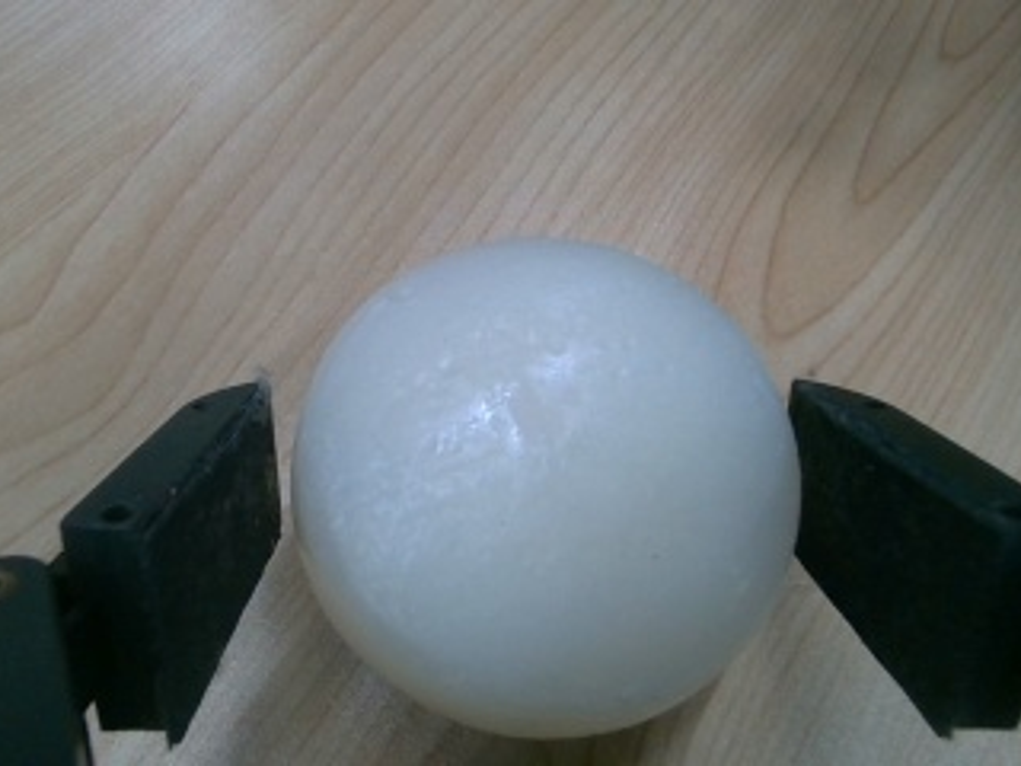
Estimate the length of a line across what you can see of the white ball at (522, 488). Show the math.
True span ≈ 5.6 cm
Edges: (295, 488), (796, 488)
Span in the image = 796 - 295 = 501 px
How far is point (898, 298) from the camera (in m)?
0.131
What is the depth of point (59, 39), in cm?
16.3
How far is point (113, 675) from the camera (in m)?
0.066
